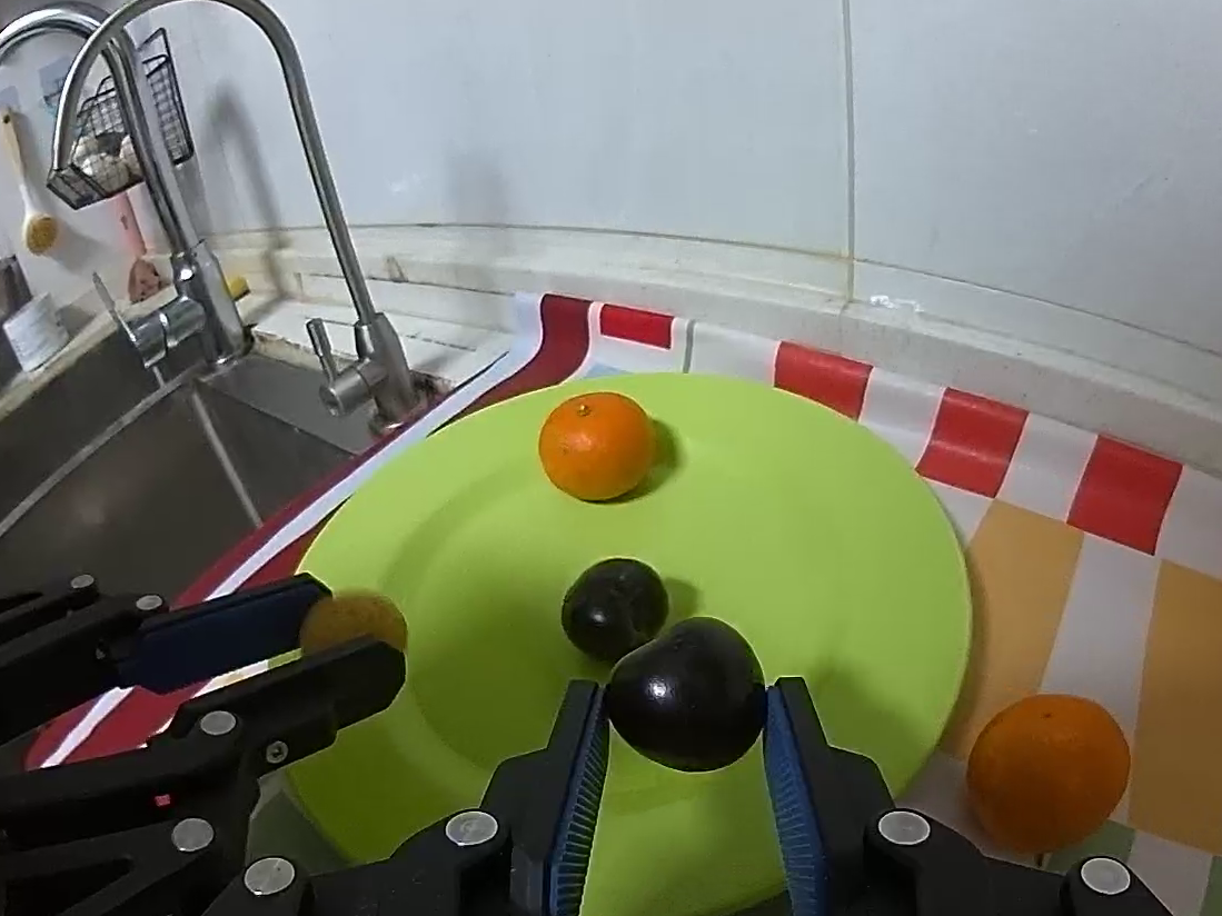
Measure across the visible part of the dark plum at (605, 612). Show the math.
True size: about 3.0 cm
Edges: (568, 637), (659, 578)
Size in the image = sqrt((659 - 568)^2 + (637 - 578)^2) = 108 px
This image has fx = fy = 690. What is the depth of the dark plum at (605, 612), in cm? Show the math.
Depth = focal length * true size / size in the image = 690 * 3.0 / 108 = 19.2 cm
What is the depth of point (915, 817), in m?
0.076
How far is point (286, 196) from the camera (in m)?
0.453
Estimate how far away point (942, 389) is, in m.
0.251
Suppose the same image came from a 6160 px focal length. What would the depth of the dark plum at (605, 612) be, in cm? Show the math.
Depth = focal length * true size / size in the image = 6160 * 3.0 / 108 = 171.1 cm
